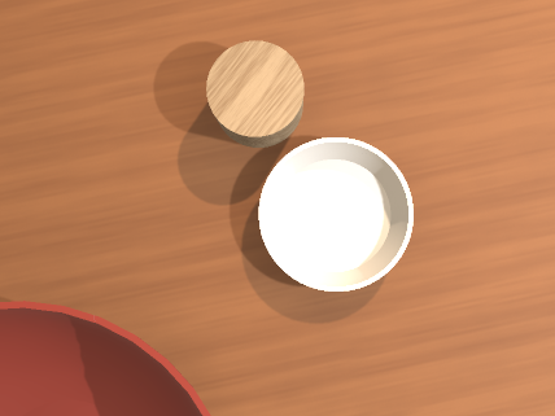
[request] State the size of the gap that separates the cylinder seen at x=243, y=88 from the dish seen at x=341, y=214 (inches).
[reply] 0.4
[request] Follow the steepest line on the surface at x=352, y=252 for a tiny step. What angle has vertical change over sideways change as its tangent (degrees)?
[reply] 0
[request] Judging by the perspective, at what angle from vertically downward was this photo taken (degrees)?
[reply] 4
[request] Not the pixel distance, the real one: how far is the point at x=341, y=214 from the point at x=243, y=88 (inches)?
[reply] 3.4
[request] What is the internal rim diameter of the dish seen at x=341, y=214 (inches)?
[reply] 3.0
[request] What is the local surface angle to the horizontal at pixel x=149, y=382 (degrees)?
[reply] 46
